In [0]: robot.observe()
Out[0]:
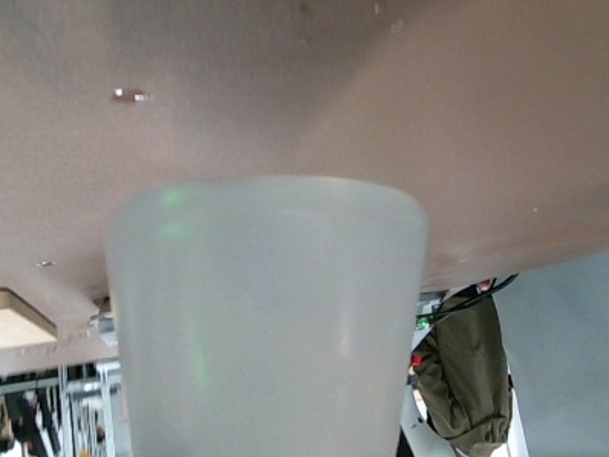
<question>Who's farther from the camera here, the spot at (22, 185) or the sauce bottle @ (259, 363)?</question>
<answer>the spot at (22, 185)</answer>
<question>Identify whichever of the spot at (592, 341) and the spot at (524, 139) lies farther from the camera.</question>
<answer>the spot at (592, 341)</answer>
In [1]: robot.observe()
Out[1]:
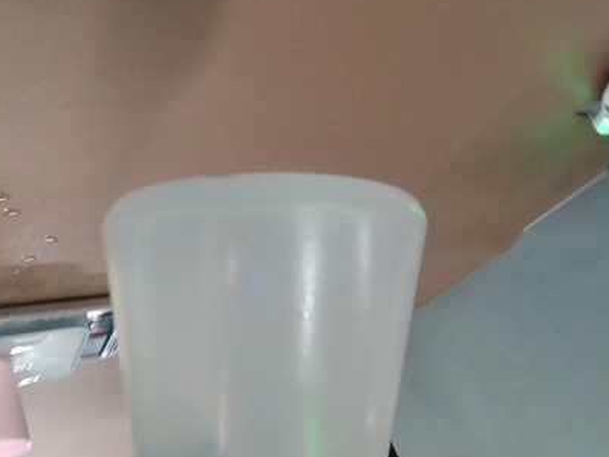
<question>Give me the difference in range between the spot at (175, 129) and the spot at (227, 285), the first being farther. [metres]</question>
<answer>approximately 0.310m</answer>
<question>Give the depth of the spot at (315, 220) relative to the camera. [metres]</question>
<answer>approximately 0.104m</answer>
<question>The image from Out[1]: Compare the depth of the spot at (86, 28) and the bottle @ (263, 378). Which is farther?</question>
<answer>the spot at (86, 28)</answer>
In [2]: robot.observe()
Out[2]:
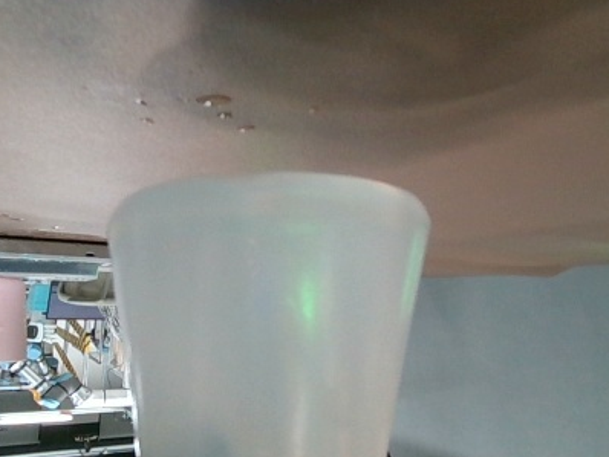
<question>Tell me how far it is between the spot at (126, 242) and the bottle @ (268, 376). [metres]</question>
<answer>approximately 0.039m</answer>
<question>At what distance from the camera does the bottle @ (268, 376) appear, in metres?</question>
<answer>approximately 0.104m</answer>
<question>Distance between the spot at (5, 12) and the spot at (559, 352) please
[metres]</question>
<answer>approximately 1.610m</answer>
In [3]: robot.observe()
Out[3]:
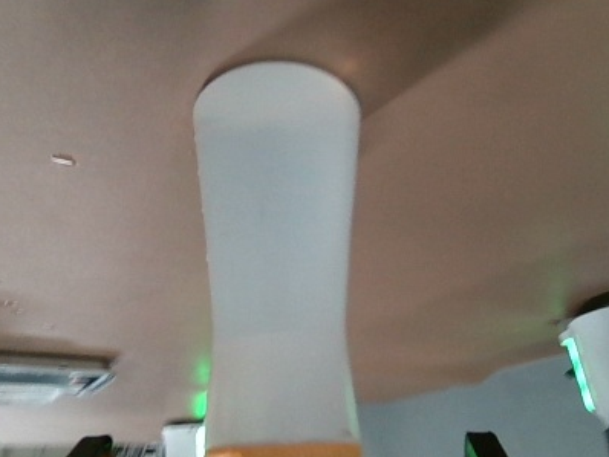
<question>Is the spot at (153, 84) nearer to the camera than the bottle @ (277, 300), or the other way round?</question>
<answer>the bottle @ (277, 300)</answer>
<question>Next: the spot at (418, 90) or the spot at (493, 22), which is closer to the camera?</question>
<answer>the spot at (493, 22)</answer>
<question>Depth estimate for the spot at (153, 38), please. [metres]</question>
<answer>approximately 0.218m</answer>
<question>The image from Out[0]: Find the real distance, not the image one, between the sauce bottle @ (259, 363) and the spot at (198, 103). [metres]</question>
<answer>approximately 0.130m</answer>
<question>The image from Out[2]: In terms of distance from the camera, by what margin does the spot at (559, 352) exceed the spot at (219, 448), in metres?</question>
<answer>approximately 1.399m</answer>
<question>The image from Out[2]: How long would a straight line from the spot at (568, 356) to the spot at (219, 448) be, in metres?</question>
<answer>approximately 1.566m</answer>
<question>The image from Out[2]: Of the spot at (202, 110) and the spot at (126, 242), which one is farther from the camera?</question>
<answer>the spot at (202, 110)</answer>
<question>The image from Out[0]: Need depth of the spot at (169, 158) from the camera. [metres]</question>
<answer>approximately 0.261m</answer>
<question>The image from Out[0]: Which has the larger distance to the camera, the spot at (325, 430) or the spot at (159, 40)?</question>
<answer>the spot at (159, 40)</answer>
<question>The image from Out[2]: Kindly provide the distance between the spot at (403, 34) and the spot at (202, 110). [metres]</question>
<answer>approximately 0.070m</answer>
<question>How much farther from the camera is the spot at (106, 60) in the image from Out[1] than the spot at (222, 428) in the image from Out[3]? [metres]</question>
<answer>0.152m</answer>
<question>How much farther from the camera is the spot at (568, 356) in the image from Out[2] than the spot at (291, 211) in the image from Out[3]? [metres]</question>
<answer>1.258m</answer>
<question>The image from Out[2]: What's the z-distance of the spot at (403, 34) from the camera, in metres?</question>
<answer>approximately 0.110m</answer>
